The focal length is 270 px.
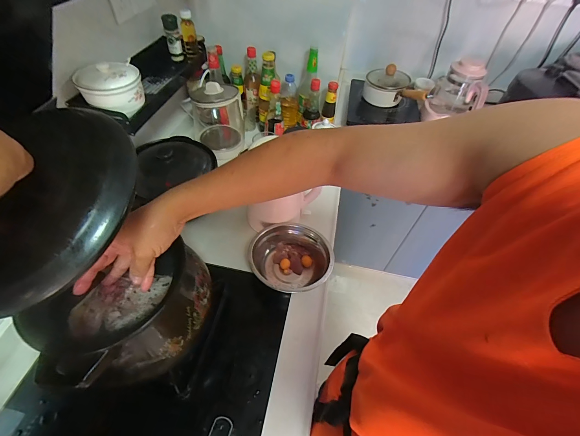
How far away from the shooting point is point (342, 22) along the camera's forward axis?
46.09 inches

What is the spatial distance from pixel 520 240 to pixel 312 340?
49.1cm

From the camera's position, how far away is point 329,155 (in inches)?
14.00

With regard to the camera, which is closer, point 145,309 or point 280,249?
point 145,309

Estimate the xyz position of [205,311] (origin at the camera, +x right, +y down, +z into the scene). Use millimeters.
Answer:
(-140, 154, 453)

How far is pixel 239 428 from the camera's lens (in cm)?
47.8

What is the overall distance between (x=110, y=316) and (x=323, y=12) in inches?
46.43

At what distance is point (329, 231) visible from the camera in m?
0.826

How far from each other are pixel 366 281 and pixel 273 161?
1357 millimetres

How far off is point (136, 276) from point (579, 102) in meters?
0.491

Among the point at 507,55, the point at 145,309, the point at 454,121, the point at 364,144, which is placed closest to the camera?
the point at 454,121

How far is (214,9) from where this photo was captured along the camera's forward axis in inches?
36.26

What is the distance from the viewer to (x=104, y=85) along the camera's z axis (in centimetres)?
52.9

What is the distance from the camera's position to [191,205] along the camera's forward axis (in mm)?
360

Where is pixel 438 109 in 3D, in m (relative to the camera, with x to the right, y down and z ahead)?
(0.596, -0.434, 1.099)

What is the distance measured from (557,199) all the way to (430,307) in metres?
0.143

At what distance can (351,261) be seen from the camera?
1445mm

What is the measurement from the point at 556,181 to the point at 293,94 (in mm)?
907

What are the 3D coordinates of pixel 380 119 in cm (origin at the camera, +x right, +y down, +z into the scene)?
(35.1, -37.9, 105.9)

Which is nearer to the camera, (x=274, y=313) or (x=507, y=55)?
(x=274, y=313)

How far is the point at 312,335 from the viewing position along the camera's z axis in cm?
61.9

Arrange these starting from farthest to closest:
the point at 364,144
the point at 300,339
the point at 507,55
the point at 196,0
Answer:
the point at 507,55 → the point at 196,0 → the point at 300,339 → the point at 364,144

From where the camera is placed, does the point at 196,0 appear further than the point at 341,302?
No
